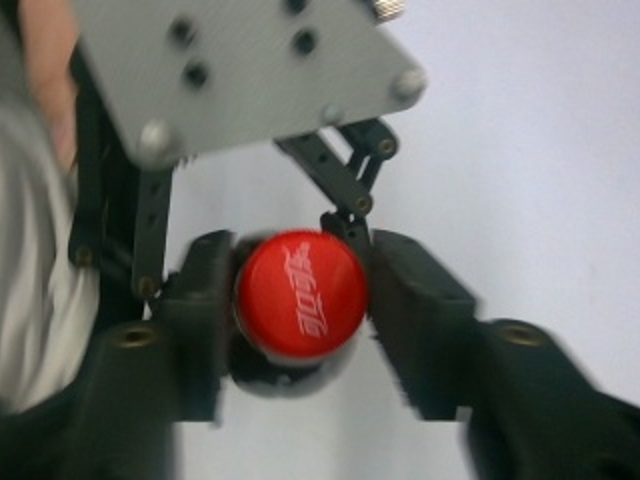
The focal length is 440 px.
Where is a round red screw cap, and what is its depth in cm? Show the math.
Location: (299, 295)
Edge pixels: (302, 231), (302, 365)
Apparent size = 365 − 231 = 134 px
Real size ≈ 3.0 cm
Distance = focal length × real size / apparent size = 440 × 3.0 / 134 = 9.9 cm
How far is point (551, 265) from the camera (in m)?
0.307
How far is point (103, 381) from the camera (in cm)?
6.2
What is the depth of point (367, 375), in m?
0.289
